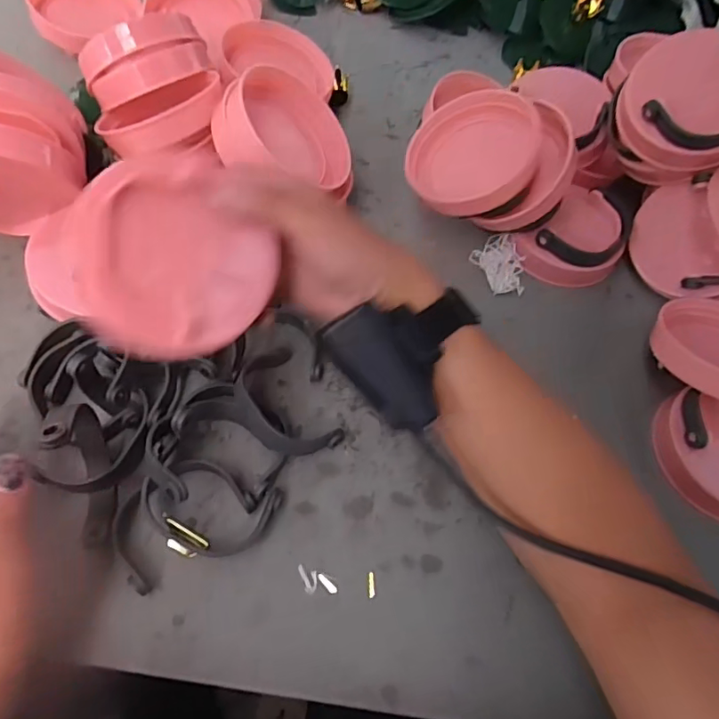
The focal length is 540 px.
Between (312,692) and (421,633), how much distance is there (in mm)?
66

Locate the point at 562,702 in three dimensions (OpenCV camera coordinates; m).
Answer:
(0.106, 0.179, 0.283)

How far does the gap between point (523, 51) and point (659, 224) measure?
264 mm

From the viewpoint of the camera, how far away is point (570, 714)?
279mm

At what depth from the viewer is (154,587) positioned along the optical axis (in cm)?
29.9

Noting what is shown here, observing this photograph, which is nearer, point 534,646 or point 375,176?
point 534,646

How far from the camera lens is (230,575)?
31.0cm

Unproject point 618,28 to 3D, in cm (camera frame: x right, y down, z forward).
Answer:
(28.6, -36.5, 59.9)

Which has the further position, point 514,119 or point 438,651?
point 514,119

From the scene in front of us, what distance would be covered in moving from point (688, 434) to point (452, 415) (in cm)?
16.9

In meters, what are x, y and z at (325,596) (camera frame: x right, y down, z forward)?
(-0.019, 0.135, 0.308)

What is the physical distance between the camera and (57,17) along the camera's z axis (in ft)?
1.611

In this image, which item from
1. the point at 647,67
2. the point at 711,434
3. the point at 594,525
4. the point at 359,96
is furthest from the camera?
the point at 359,96

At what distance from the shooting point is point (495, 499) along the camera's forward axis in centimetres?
28.9

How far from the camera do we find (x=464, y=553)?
0.325m

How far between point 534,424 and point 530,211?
17.7cm

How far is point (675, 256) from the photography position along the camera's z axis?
0.410m

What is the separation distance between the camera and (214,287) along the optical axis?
264 mm

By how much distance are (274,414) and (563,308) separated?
23.9cm

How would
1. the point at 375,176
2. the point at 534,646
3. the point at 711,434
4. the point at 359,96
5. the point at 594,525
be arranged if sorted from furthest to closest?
1. the point at 359,96
2. the point at 375,176
3. the point at 711,434
4. the point at 534,646
5. the point at 594,525

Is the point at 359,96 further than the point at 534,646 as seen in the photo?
Yes

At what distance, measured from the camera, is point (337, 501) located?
334 mm

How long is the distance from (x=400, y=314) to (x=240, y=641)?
7.76 inches
